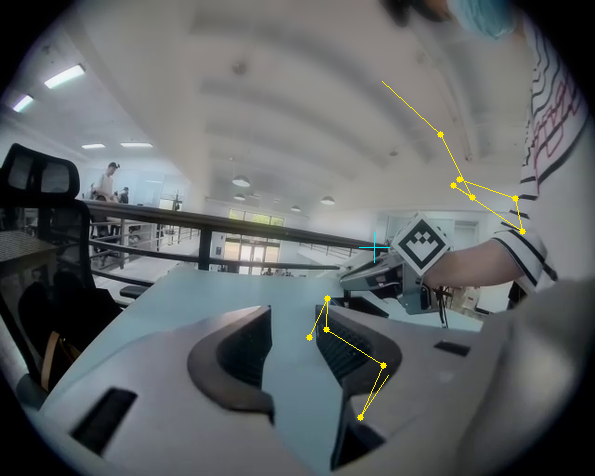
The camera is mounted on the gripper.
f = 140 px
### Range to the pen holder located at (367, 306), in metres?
0.28 metres.

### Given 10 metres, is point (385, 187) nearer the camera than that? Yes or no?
Yes.

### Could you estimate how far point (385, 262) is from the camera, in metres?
0.22 metres.

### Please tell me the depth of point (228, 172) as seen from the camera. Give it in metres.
5.43 metres.

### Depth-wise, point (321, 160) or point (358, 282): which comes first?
Point (358, 282).

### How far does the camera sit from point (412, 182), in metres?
4.01 metres.

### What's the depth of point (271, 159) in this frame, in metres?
4.74 metres.

